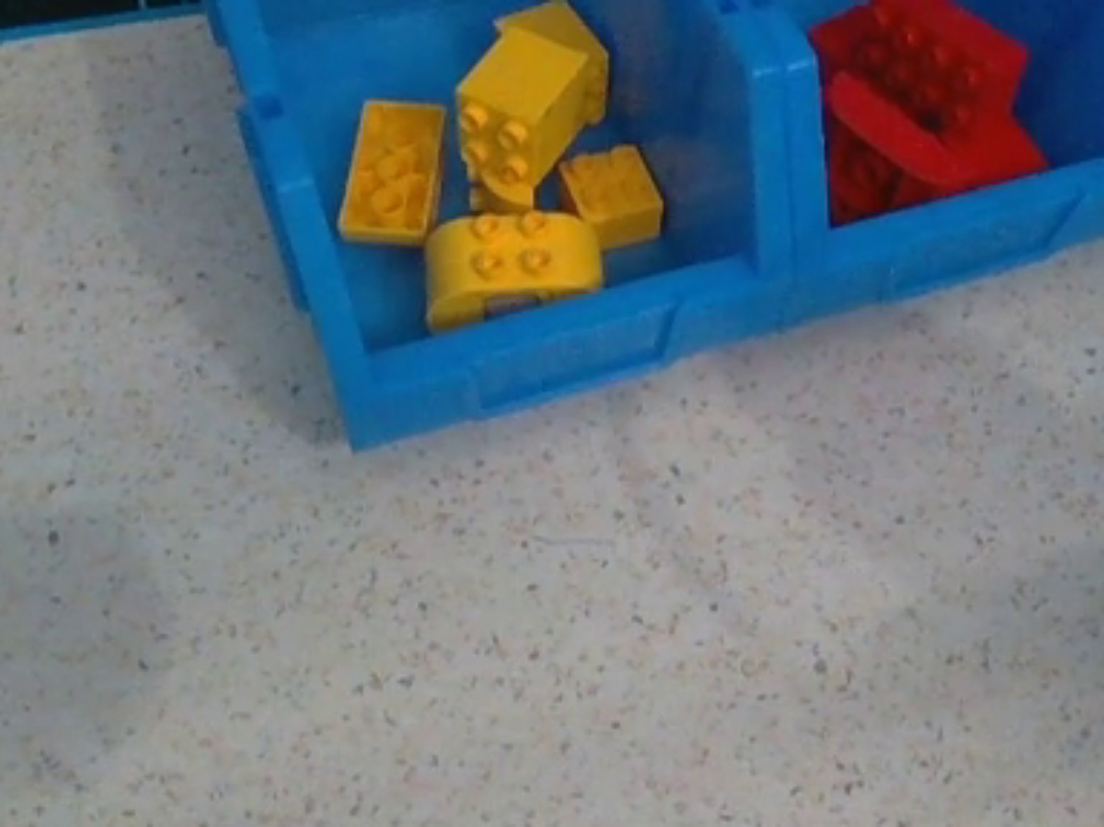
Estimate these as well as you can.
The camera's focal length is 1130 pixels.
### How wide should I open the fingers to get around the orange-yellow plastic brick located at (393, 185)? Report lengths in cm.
roughly 3.5 cm

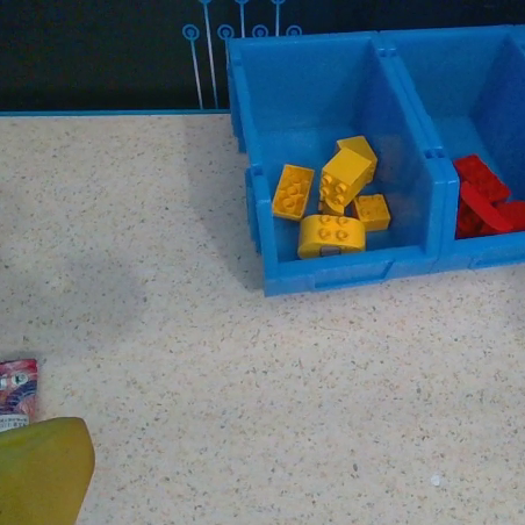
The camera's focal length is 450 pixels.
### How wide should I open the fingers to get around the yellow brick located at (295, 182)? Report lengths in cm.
roughly 3.4 cm

